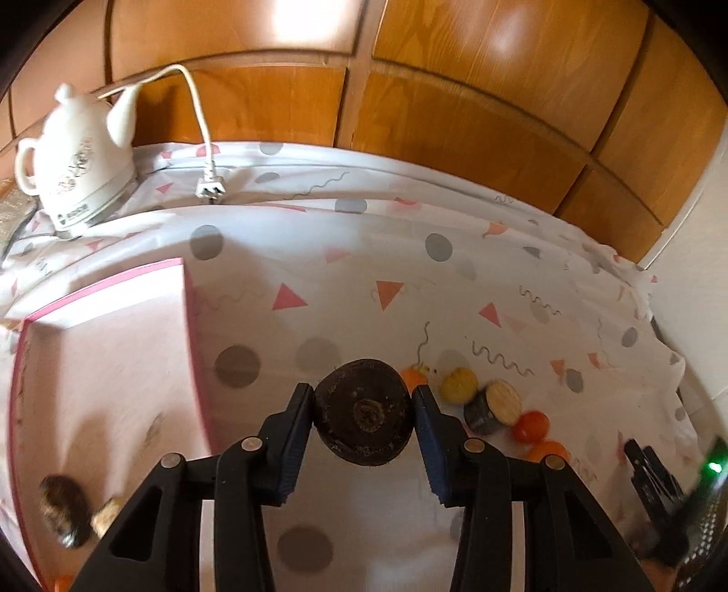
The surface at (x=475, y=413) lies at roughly 17 cm from the camera.
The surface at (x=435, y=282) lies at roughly 25 cm from the camera.
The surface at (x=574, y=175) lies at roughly 32 cm from the camera.
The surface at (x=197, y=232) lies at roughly 20 cm from the camera.
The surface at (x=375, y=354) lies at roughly 20 cm from the camera.
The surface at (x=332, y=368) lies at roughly 18 cm from the camera.
